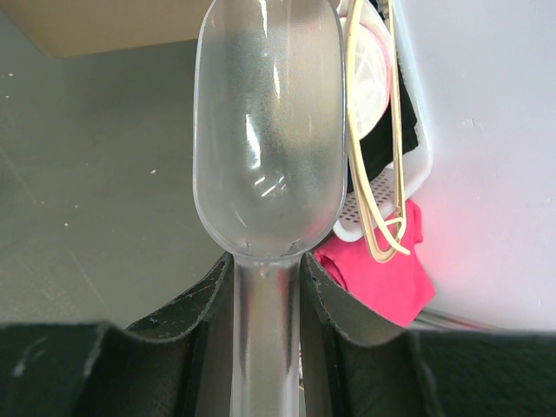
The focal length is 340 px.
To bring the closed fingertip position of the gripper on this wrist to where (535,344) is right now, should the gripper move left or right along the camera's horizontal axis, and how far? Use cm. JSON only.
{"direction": "right", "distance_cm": 2.9}

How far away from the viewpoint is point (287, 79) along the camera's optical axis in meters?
0.12

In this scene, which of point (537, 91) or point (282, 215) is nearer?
point (282, 215)

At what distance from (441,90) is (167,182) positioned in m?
0.42

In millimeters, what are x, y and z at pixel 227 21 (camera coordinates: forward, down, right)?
(124, -70, -19)

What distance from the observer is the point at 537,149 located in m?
0.46

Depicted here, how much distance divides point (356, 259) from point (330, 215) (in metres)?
0.43

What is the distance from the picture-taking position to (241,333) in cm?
12.0

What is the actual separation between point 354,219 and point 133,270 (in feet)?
0.97

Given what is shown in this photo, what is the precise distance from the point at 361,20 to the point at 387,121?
0.14 meters

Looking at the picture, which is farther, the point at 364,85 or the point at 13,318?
the point at 364,85

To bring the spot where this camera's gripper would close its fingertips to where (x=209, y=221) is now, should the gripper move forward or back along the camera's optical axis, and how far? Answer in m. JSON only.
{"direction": "back", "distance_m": 0.026}

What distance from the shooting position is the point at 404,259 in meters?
0.64

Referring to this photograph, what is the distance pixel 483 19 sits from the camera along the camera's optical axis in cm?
42.9

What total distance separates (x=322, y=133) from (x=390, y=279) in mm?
544

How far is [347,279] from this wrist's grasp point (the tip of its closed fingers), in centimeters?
39.6

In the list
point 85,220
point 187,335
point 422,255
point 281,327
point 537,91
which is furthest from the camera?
point 422,255

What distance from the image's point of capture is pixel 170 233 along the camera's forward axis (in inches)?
16.27

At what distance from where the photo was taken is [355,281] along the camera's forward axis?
1.743 ft

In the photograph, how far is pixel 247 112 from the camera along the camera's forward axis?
0.12m

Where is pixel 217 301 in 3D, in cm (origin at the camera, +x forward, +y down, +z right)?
(8.9, 2.4, -1.6)

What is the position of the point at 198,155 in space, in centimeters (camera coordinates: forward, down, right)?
(12.4, -2.1, -2.9)

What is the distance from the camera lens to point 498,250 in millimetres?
573

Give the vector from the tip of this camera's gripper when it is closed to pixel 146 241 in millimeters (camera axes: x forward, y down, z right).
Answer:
(247, 15, -150)

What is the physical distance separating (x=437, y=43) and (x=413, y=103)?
0.294 feet

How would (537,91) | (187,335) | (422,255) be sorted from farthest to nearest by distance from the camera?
(422,255) → (537,91) → (187,335)

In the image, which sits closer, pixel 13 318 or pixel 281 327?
pixel 281 327
